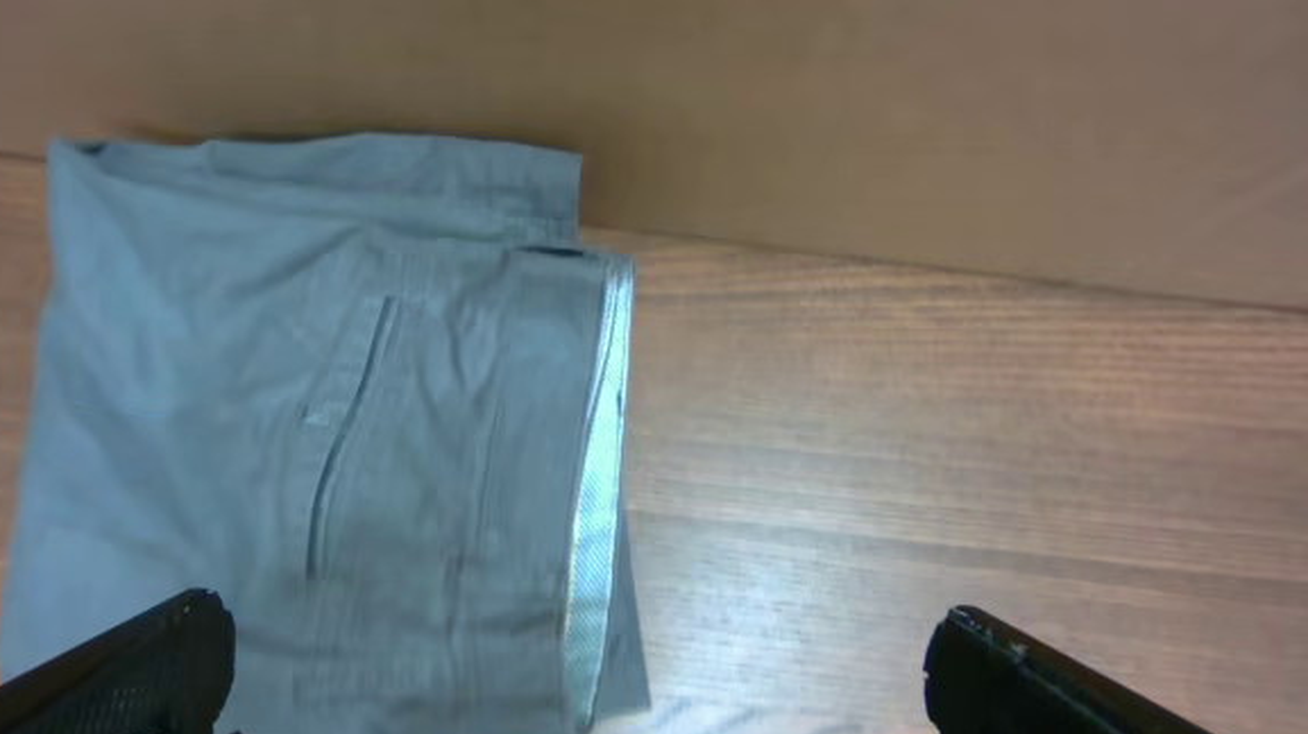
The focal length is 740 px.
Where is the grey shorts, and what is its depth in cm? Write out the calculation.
Position in the image: (334, 374)
Endpoints: (25, 460), (621, 446)
Size in the image = sqrt((621 - 25)^2 + (460 - 446)^2) = 596 px
Physical size: about 25.2 cm
Depth = focal length * physical size / size in the image = 740 * 25.2 / 596 = 31.3 cm
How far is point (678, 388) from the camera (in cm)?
41.4
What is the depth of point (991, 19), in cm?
25.3
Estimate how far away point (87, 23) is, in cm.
31.2
